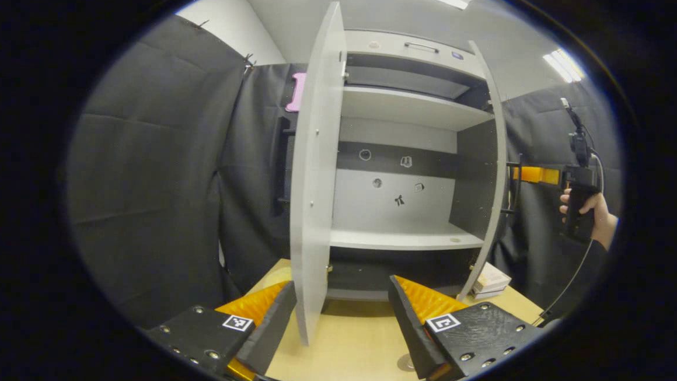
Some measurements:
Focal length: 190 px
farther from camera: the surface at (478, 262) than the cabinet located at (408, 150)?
no
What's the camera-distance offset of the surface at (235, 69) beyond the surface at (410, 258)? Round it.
0.12 m
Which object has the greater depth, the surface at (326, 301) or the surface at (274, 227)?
the surface at (274, 227)
